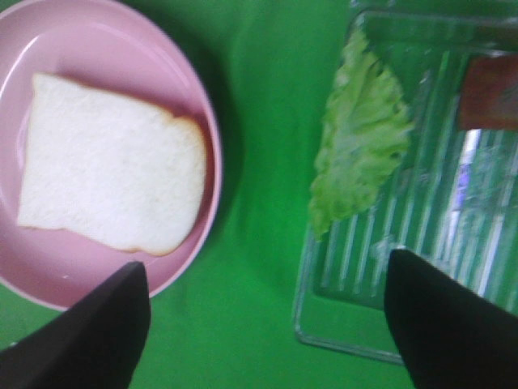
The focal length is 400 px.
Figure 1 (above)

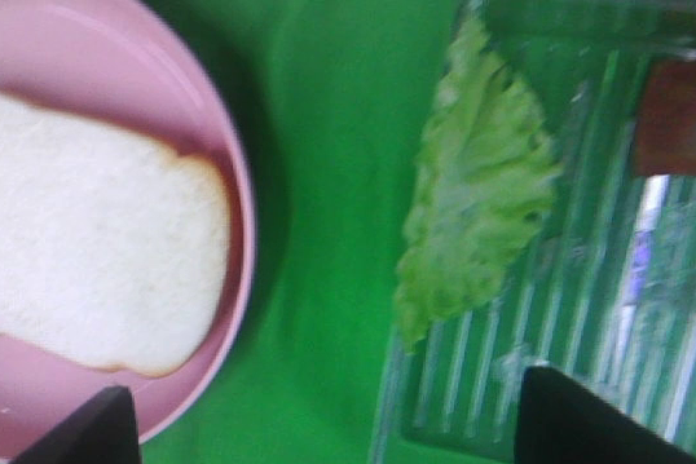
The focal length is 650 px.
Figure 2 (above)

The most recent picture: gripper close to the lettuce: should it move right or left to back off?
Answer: left
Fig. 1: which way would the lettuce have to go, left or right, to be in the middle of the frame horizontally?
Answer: left
